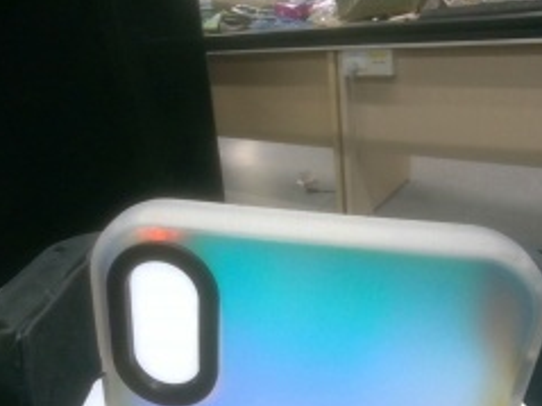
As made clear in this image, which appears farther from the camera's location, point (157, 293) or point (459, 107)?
point (459, 107)

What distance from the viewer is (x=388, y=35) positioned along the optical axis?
1.27 m

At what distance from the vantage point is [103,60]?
1.43 meters

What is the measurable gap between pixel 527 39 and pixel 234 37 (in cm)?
77.7

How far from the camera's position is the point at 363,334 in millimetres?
77

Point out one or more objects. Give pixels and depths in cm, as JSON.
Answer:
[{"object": "case", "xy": [336, 352], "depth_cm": 7.8}]

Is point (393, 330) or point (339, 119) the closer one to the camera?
point (393, 330)

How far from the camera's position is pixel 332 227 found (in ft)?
0.24

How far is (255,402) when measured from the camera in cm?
8.2

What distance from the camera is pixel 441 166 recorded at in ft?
7.91

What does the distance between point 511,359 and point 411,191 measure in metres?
2.19

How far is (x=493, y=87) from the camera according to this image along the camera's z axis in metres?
1.46

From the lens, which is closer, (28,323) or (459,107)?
(28,323)

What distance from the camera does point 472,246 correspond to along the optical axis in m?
0.07

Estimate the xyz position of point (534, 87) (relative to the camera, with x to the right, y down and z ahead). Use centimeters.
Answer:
(72.2, -31.6, 139.9)

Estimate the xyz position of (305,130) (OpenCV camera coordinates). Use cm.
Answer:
(12.4, -26.7, 185.9)

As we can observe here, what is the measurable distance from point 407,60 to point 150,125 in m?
0.81
